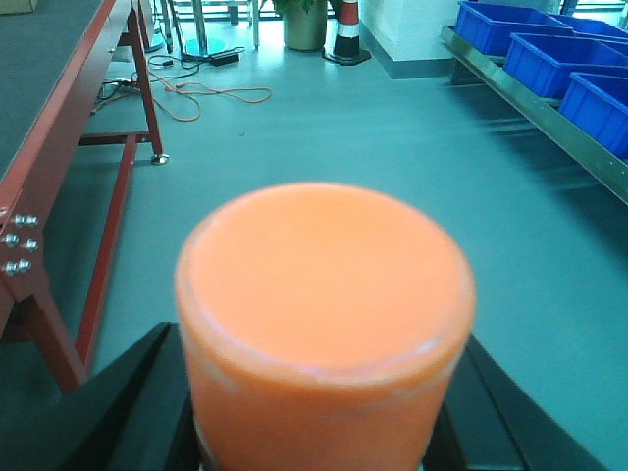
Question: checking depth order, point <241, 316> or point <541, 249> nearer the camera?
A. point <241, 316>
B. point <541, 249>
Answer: A

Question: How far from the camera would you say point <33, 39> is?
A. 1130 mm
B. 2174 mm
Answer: A

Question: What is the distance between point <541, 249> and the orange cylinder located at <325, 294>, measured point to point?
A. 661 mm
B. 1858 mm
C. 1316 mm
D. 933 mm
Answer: B

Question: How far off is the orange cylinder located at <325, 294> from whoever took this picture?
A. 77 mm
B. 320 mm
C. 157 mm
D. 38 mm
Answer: A

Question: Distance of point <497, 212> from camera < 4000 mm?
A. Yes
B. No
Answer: A

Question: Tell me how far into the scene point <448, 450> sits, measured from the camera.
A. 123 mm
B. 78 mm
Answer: B

